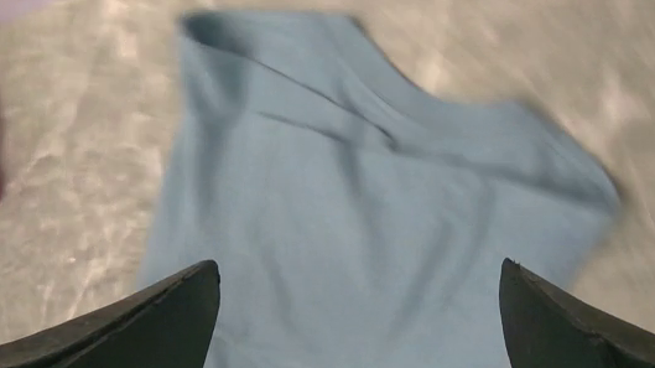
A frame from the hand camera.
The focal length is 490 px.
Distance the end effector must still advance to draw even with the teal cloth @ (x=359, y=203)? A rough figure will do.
0.16 m from the fingertips.

